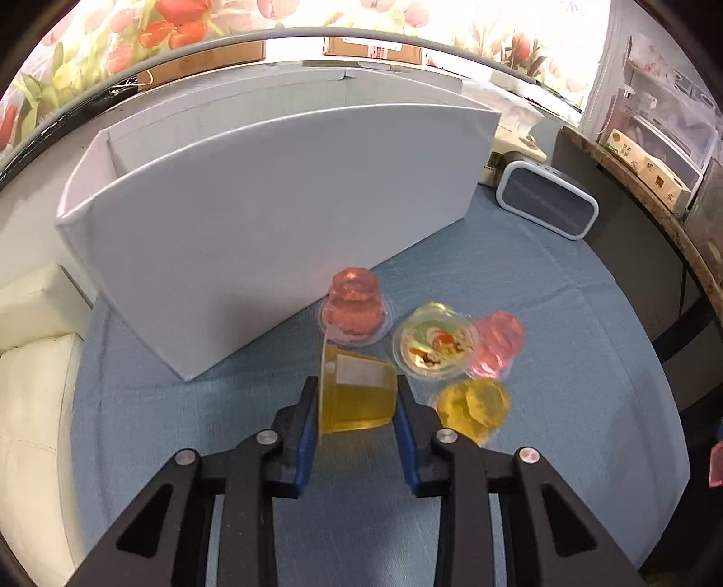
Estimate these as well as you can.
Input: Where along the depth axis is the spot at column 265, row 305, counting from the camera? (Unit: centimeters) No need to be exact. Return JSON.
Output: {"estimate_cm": 15}
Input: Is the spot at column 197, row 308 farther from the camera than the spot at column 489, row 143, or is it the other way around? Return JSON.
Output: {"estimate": "spot at column 489, row 143"}
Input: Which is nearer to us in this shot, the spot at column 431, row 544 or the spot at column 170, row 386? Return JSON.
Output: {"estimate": "spot at column 431, row 544"}
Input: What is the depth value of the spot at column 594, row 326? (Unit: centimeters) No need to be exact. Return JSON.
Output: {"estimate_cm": 20}
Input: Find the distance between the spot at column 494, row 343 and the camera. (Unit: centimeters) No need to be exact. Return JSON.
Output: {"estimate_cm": 15}
